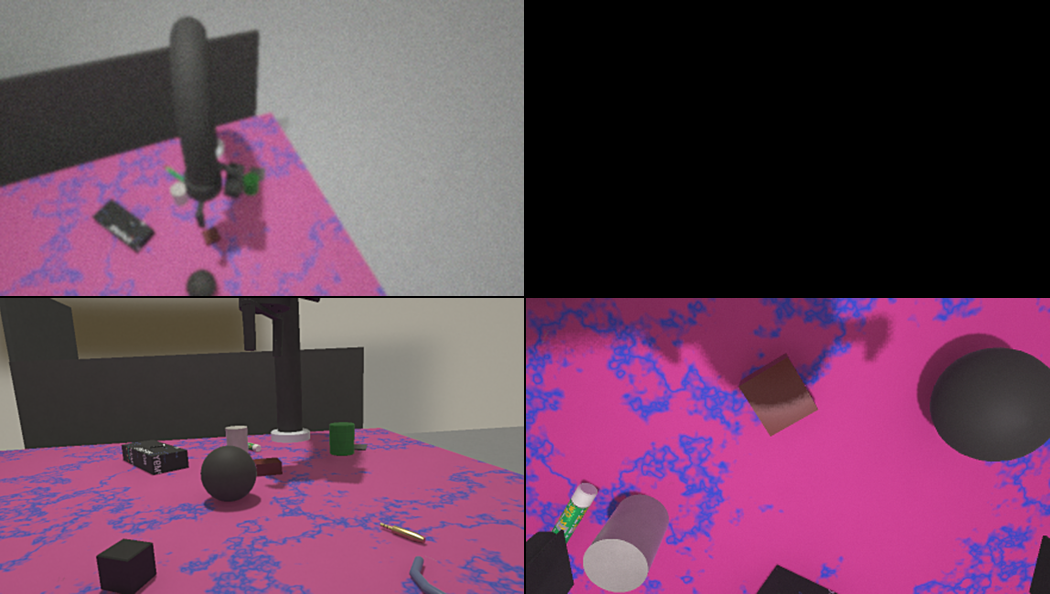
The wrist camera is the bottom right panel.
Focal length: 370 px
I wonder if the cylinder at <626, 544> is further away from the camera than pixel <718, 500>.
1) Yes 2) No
2

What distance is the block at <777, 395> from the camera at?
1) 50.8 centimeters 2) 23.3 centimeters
2

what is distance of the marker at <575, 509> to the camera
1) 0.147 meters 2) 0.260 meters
2

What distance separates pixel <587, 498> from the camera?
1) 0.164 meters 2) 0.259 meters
2

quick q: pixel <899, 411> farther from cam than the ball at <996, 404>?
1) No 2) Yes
2

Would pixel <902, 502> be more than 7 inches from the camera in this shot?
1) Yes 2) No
1

